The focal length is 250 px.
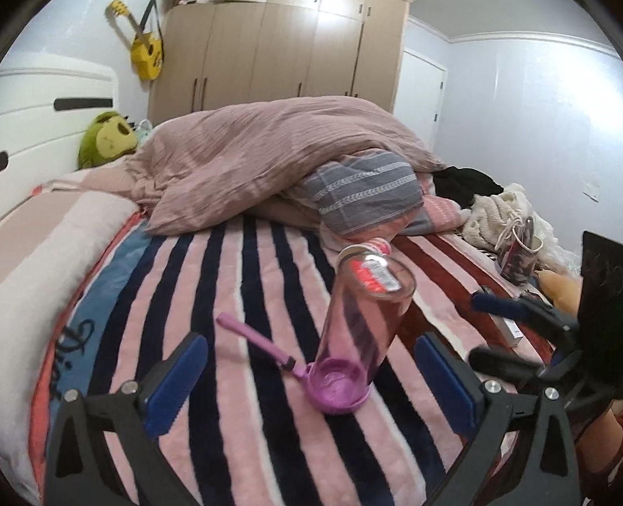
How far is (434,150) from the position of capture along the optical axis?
2.67m

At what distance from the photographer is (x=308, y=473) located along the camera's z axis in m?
0.16

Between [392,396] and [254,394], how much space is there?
0.16m

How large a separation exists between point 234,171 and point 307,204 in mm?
187

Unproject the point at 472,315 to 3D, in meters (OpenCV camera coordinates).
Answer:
(0.292, 0.110, 0.373)

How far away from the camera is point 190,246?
0.46 metres

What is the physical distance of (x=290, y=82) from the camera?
167.7 centimetres

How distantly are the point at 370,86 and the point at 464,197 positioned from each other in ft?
5.33

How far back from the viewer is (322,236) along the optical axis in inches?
22.06

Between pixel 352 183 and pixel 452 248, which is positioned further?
pixel 452 248

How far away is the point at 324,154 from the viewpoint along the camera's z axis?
0.53 m

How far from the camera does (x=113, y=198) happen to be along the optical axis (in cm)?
45.1

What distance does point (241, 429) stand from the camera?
186mm

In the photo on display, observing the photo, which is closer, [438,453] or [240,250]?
[438,453]

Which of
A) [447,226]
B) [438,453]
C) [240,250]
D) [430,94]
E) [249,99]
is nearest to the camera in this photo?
[438,453]

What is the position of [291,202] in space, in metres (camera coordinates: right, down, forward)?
(-0.051, -0.127, 0.616)

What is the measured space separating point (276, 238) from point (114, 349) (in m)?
0.40

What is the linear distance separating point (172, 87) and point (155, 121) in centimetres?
31.5

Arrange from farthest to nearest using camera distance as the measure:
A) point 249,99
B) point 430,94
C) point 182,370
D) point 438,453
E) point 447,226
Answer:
point 430,94 → point 249,99 → point 447,226 → point 438,453 → point 182,370

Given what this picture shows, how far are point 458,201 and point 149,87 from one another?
226.5 centimetres

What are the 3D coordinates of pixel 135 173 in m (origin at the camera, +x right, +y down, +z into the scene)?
(-0.534, -0.249, 0.592)

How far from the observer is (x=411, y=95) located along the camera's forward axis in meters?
2.30

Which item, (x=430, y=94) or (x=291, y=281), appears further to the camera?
(x=430, y=94)
